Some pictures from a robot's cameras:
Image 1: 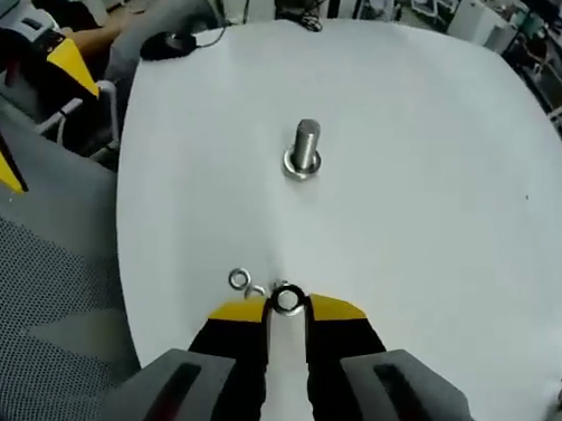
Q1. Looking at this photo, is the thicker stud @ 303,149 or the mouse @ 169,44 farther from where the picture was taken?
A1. mouse

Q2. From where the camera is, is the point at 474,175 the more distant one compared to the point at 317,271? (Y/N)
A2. Y

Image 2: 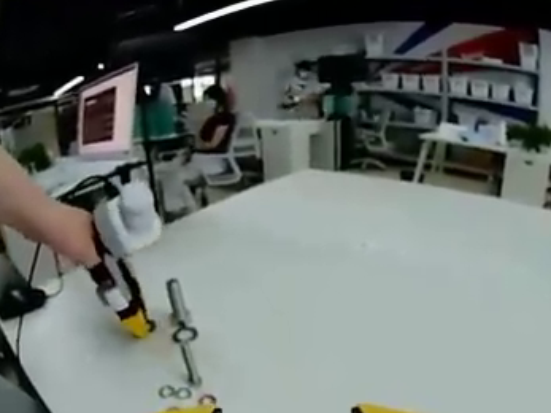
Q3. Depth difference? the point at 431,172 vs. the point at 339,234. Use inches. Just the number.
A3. 141.9

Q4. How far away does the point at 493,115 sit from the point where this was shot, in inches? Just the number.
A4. 159.7

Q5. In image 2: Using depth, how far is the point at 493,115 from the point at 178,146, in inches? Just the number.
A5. 168.4

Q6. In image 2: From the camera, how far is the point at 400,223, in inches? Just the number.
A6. 30.7

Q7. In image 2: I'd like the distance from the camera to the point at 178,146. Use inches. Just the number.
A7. 108.3

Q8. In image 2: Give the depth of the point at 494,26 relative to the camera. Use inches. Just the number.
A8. 147.1

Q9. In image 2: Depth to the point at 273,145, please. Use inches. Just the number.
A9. 143.2

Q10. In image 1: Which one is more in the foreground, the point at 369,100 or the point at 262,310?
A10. point at 262,310

